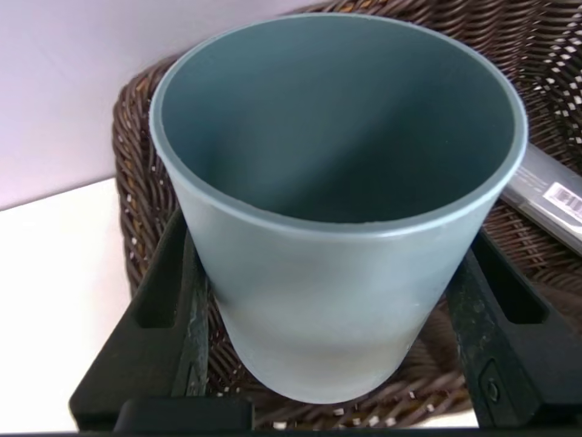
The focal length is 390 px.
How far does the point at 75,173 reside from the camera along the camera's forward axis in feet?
1.016

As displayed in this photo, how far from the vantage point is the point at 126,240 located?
19.1 cm

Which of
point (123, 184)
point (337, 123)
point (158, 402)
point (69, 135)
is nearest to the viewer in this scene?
point (158, 402)

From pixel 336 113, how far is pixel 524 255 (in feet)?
0.625

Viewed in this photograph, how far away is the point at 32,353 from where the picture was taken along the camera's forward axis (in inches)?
11.73

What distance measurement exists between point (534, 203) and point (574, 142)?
57 millimetres

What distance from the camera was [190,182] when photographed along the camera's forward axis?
0.067 m

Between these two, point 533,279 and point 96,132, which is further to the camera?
point 96,132

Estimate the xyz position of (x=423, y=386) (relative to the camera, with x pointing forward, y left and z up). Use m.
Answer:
(0.154, -0.052, -0.066)

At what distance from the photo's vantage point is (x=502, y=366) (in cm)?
7.9

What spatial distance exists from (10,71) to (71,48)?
0.122ft

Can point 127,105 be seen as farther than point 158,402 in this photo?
Yes

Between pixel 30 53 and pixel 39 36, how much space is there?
1.3cm

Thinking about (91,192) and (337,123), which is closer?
(337,123)

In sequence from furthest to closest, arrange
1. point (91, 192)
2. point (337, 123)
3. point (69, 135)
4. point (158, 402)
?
point (91, 192) → point (69, 135) → point (337, 123) → point (158, 402)

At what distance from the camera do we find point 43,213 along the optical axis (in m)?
0.330

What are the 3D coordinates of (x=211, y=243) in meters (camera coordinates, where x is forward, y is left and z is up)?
(0.076, 0.015, -0.005)

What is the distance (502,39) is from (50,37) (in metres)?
0.254

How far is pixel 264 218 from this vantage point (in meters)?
0.061

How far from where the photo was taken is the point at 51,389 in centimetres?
28.8

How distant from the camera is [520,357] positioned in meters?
0.074

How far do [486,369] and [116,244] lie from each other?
0.288 m

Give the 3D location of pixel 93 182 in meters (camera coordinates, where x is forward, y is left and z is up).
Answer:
(0.329, 0.167, 0.030)
